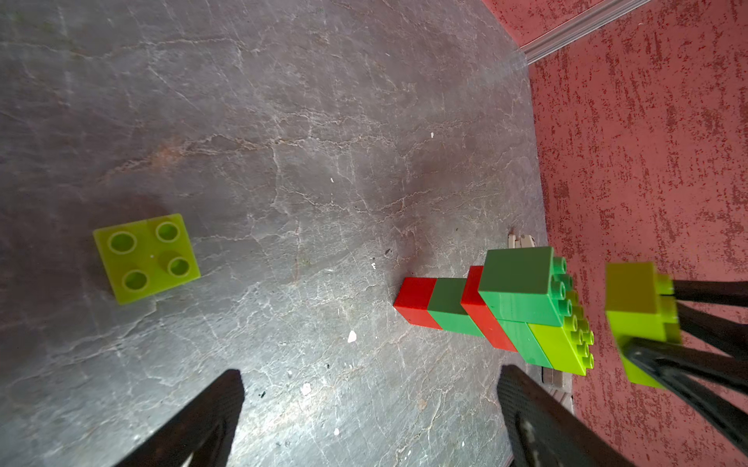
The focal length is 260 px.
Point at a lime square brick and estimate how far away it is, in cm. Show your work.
Location: (146, 255)
Opposite edges: (136, 222), (159, 292)
Apparent span = √((159 - 136)² + (292 - 222)²) = 74 px
Real span ≈ 3.1 cm
Distance from the camera = focal length · real span / apparent span = 260 · 3.1 / 74 = 10.9 cm
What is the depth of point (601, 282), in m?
0.593
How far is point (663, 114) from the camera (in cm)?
51.8
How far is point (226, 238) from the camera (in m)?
0.159
